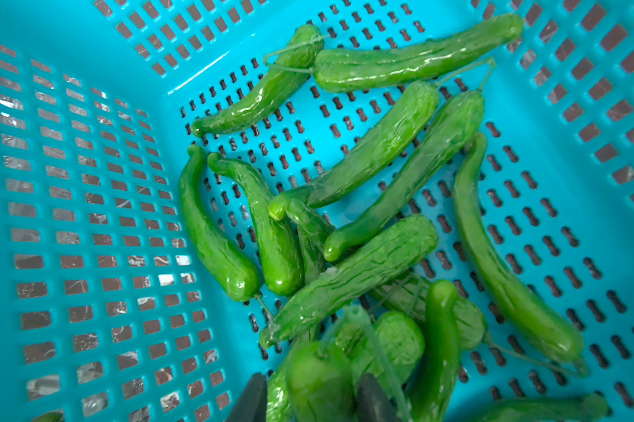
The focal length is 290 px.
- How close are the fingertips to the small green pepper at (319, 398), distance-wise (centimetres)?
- 1.4 cm
